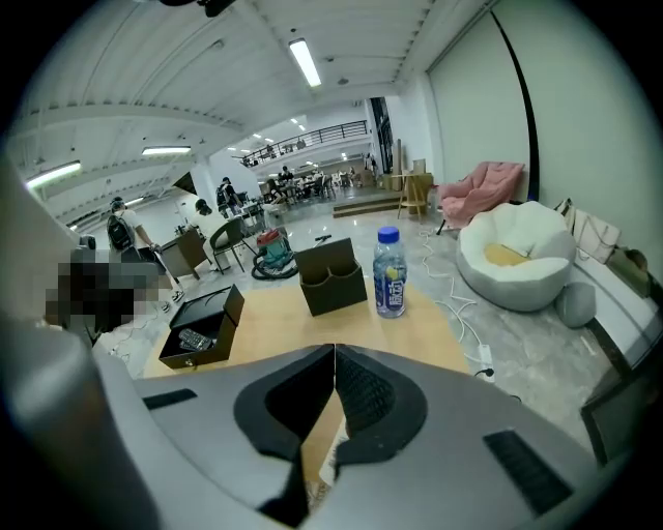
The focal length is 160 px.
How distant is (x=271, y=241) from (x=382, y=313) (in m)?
1.538

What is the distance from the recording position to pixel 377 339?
1.026 ft

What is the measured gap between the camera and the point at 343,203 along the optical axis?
143.94 inches

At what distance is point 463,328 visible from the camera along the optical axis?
0.677m

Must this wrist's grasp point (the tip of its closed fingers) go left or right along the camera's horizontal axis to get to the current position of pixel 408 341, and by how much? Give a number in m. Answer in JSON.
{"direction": "right", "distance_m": 0.162}

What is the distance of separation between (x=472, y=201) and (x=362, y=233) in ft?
4.673

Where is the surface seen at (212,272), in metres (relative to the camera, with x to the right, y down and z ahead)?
(-1.962, 0.094, 2.171)

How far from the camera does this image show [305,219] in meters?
3.828

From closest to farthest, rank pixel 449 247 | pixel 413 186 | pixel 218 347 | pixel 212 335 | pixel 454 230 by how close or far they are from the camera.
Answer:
pixel 218 347, pixel 212 335, pixel 449 247, pixel 454 230, pixel 413 186

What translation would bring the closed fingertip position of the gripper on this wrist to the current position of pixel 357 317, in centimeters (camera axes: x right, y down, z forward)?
(6.6, 7.2, 27.0)

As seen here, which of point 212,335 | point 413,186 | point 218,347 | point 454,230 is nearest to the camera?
point 218,347

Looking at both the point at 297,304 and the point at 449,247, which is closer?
the point at 297,304

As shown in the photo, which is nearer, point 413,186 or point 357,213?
point 413,186

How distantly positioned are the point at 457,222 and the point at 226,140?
203.71 inches

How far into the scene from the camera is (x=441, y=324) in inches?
11.69

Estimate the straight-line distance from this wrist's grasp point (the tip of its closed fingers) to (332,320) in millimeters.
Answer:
293

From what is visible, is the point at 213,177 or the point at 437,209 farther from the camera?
the point at 213,177

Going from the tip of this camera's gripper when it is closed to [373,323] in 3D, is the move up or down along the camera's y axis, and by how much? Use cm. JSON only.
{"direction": "down", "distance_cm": 8.0}

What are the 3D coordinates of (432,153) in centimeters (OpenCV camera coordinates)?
(166.8, -192.3, 205.1)

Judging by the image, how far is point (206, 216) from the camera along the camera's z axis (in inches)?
63.46

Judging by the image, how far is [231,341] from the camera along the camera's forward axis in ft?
1.218

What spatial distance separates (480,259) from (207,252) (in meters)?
3.005

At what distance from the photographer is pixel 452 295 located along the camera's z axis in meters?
0.891

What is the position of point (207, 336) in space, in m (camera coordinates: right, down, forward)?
(-0.403, 0.223, 0.395)

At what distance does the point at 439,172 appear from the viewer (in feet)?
7.134

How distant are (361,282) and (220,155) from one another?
6.295 metres

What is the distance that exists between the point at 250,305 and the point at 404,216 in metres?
2.704
